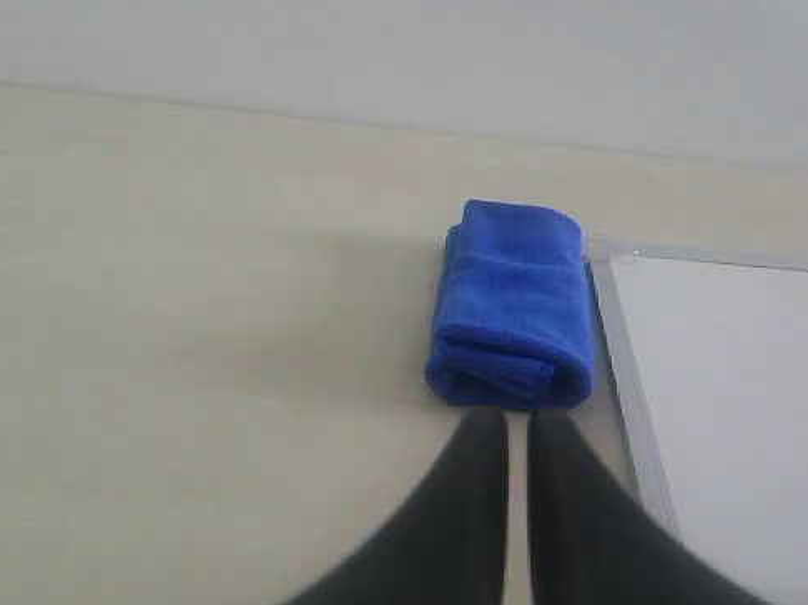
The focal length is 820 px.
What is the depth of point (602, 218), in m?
0.586
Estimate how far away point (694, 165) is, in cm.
68.8
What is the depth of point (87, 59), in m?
0.614
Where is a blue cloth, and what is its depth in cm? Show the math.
Pixel: (511, 324)
Edges: (435, 299), (592, 316)
Span in pixels = √((592 − 435)² + (316 − 299)²) = 158 px
Actual span ≈ 8.3 cm
Distance = focal length × actual span / span in pixels = 820 × 8.3 / 158 = 43.1 cm
